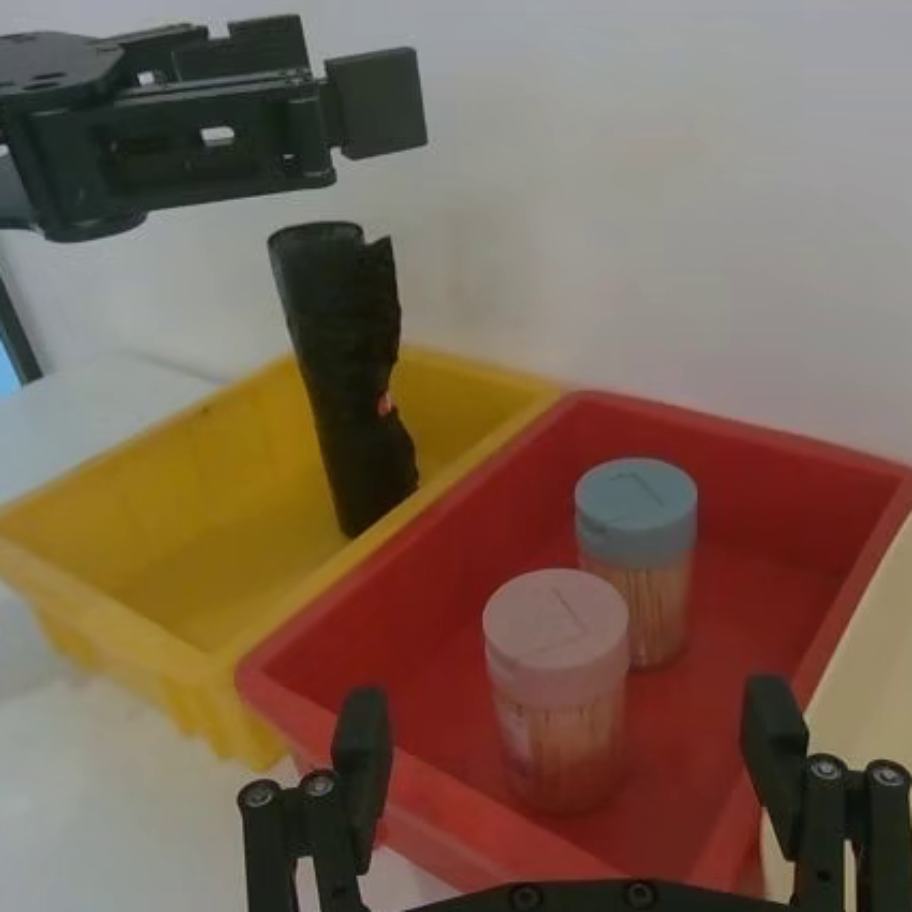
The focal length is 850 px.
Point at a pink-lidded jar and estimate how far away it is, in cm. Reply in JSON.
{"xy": [552, 685], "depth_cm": 28.2}
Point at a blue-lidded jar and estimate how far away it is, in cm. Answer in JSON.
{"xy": [638, 554], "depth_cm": 34.2}
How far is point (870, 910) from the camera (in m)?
0.123
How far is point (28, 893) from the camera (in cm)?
32.0
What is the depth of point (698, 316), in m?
0.428
